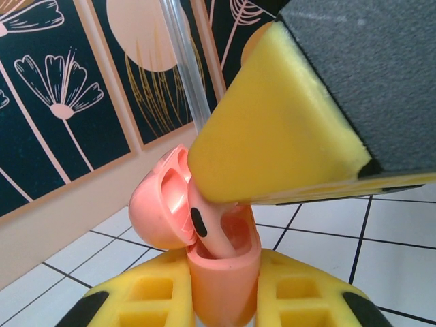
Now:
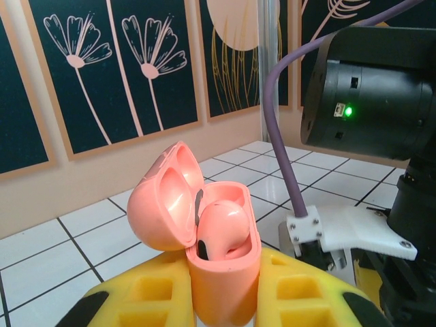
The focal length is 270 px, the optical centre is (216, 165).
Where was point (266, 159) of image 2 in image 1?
hidden
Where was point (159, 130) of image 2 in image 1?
[88, 171]
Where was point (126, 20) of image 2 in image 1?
[19, 62]
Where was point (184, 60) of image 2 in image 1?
[100, 92]
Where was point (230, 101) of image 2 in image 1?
[161, 124]
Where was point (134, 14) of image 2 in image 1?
[28, 54]
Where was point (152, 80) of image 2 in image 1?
[68, 120]
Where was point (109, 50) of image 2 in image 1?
[5, 98]
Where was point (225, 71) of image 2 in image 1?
[148, 95]
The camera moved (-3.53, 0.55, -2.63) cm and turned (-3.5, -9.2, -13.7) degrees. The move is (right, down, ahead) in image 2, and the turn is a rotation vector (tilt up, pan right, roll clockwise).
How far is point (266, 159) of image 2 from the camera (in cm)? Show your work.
Same point in image 1: hidden, so can't triangulate
Depth ~ 71.1 cm
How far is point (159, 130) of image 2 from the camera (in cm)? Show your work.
Same point in image 1: (88, 171)
Lens distortion: small
With the camera's turn undone = (88, 171) rotated by (3.5, 9.2, 13.7) degrees = (141, 131)
Parallax in x = 141 - 159 = -18 px
Pixels from centre = 141 - 216 = -75 px
Depth = (focal length * move right - pixels from centre * move ahead) / parallax = (270 * (-3.53) - (-75) * (-2.63)) / (-18) = (-953.1 - 197.25) / (-18) = -1150.35 / (-18) = 63.9 cm
